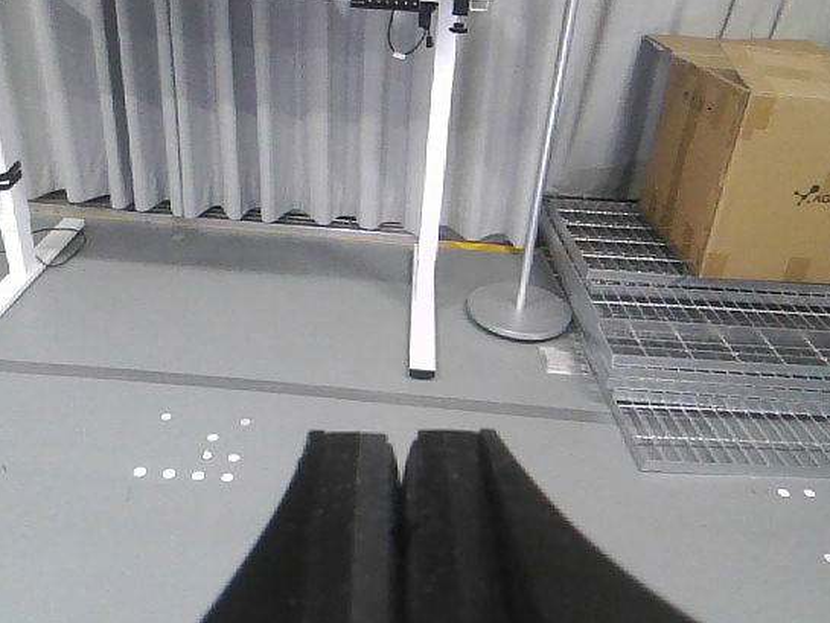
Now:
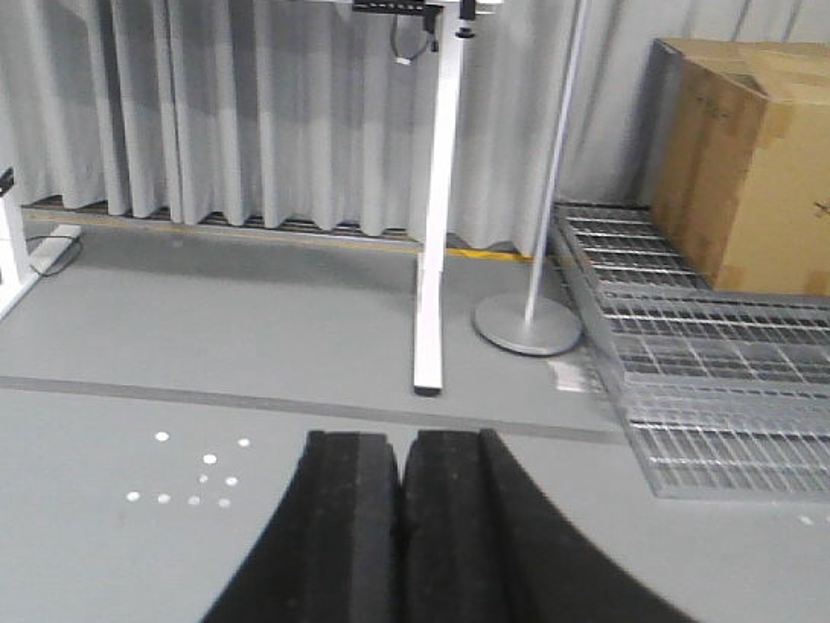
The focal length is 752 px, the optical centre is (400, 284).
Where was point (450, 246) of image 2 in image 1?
[444, 238]
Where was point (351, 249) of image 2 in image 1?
[347, 241]
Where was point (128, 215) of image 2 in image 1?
[130, 209]
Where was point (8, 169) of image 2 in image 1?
[16, 162]
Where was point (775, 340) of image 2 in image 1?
[757, 324]
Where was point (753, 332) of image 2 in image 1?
[735, 317]
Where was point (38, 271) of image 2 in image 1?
[44, 262]
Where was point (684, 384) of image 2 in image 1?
[669, 366]
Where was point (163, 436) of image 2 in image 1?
[167, 416]
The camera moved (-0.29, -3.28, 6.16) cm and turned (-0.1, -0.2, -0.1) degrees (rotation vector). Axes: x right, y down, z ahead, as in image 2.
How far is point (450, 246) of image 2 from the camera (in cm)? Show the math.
Same point in image 1: (444, 238)
Lens distortion: small
Corrected for the turn = (444, 238) rotated by (0.1, 0.2, 0.1) degrees = (447, 237)
Parallax in y = 237 − 246 = -9 px, too small to triangulate
Depth by eye ≈ 234.5 cm
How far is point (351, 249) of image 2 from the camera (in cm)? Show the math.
Same point in image 1: (347, 241)
Lens distortion: small
Corrected for the turn = (347, 241) rotated by (0.1, 0.2, 0.1) degrees = (350, 240)
Parallax in y = 240 − 249 = -9 px, too small to triangulate
Depth by eye ≈ 229.7 cm
